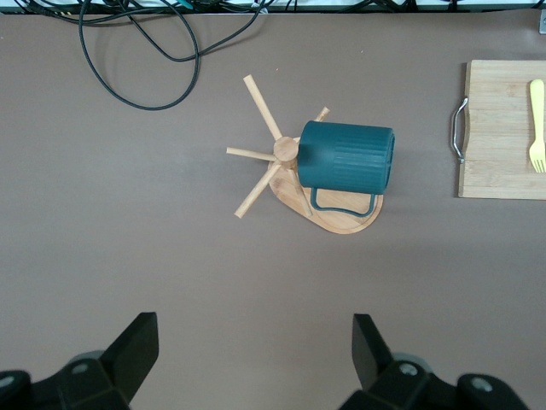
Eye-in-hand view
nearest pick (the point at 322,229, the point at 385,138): The point at 385,138
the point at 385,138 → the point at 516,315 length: 50 cm
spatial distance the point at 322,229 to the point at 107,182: 42 cm
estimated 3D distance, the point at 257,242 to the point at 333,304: 19 cm
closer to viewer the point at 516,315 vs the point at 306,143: The point at 306,143
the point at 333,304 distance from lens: 62 cm
